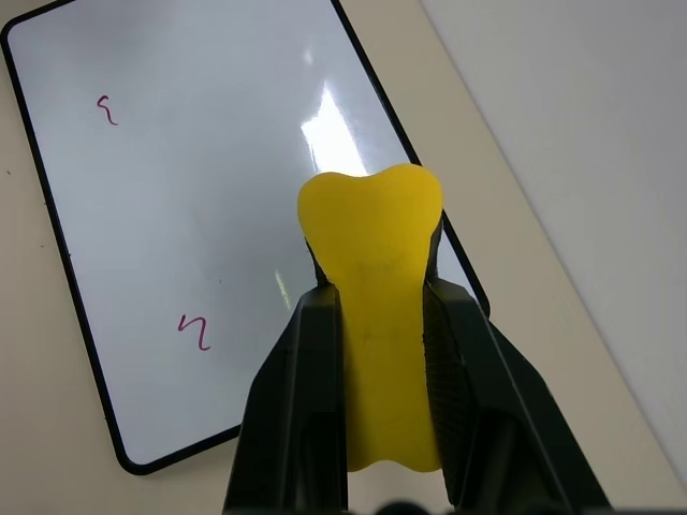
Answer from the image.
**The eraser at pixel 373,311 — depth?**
about 0.088 m

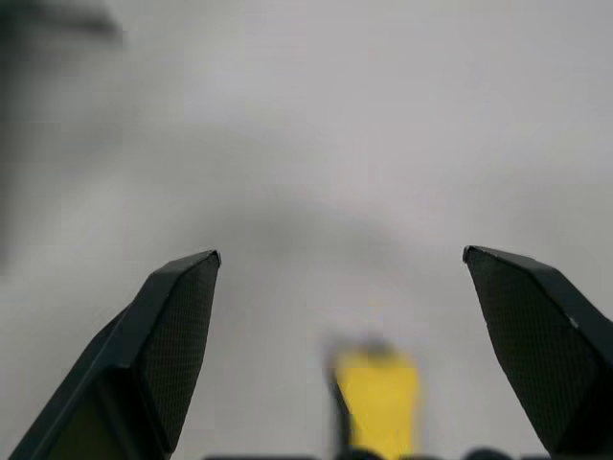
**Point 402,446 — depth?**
about 0.156 m

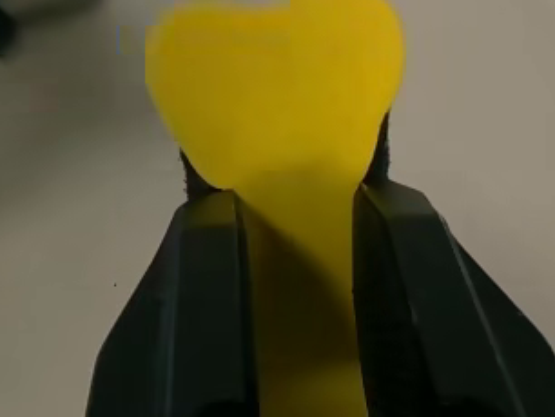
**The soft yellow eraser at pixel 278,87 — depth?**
about 0.094 m

